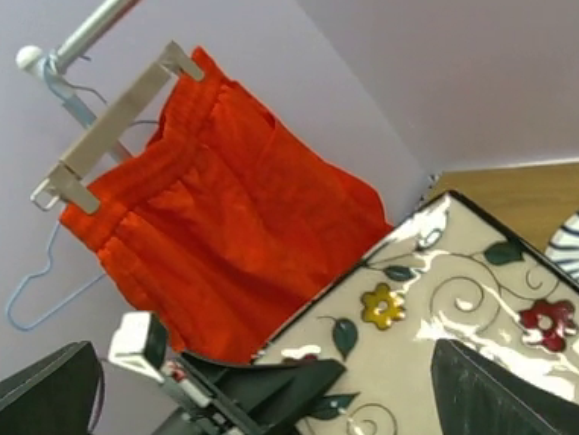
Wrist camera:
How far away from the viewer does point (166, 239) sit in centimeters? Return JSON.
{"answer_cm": 63.6}
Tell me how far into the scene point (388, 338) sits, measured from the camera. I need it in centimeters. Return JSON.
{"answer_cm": 42.7}
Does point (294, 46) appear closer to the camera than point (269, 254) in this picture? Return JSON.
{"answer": false}
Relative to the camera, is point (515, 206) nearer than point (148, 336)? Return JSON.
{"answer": false}
